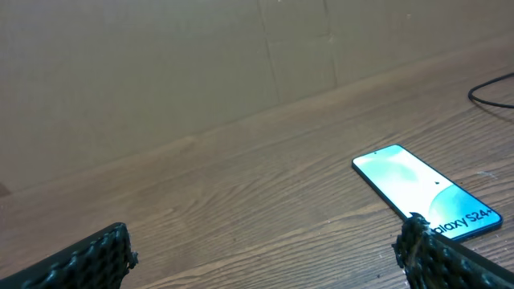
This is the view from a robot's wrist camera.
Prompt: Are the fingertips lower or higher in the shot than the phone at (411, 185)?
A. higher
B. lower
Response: B. lower

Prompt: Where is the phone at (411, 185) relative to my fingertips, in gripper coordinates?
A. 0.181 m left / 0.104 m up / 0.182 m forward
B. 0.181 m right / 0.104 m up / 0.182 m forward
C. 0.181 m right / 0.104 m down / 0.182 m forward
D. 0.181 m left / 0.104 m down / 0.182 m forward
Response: C. 0.181 m right / 0.104 m down / 0.182 m forward

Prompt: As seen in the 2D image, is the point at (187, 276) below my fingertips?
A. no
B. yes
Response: B. yes

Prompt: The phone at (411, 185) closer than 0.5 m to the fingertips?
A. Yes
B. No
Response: A. Yes

